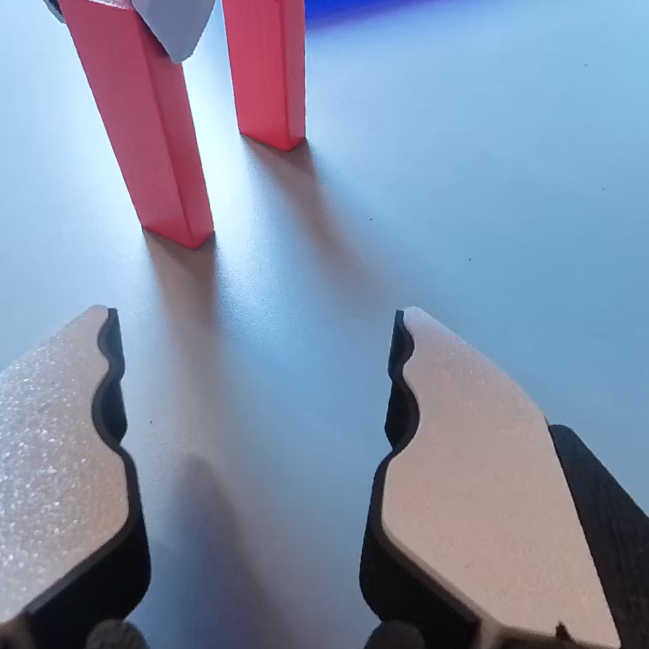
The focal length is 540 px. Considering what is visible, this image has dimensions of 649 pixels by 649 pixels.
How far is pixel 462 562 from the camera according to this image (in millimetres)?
70

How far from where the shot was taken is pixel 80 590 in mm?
62

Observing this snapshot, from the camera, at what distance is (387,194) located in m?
0.23

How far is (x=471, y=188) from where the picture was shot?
23.6 centimetres

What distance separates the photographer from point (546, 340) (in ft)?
0.64

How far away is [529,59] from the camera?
11.38 inches

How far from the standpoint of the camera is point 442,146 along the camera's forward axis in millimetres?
251

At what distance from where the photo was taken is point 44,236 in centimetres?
21.5

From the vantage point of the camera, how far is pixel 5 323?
190 millimetres
